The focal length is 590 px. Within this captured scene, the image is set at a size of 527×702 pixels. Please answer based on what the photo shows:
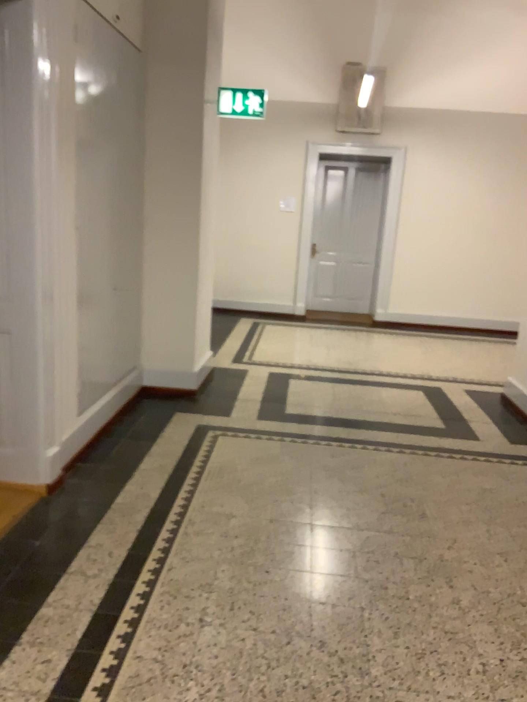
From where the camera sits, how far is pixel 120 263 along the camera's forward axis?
13.3ft

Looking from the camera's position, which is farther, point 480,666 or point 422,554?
point 422,554

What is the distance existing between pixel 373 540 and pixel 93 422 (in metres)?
1.79

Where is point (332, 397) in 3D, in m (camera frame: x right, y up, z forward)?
(0.58, -0.45, 4.88)

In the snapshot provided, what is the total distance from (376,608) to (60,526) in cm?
145

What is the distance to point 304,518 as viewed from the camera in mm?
2941

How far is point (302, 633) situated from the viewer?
2137 mm

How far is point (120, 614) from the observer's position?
2170 mm

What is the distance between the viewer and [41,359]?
2951 millimetres

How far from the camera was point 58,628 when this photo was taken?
2.08 metres

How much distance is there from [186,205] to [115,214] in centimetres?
77

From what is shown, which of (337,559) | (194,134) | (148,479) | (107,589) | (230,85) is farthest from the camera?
(230,85)

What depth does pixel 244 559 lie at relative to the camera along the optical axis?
2561 mm

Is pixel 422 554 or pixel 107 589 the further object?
pixel 422 554

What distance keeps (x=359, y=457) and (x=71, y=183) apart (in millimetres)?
2322

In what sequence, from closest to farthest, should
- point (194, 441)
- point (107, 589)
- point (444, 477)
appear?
point (107, 589) < point (444, 477) < point (194, 441)

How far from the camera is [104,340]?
3.78 meters

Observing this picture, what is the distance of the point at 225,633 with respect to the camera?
2113mm

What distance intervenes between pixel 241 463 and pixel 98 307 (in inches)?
51.1

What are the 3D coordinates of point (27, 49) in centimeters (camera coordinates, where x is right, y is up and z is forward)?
(-106, 132, 266)

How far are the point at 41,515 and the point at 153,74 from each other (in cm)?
311

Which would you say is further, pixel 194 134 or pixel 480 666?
pixel 194 134

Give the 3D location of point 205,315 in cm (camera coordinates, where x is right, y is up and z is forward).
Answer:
(-47, 23, 492)
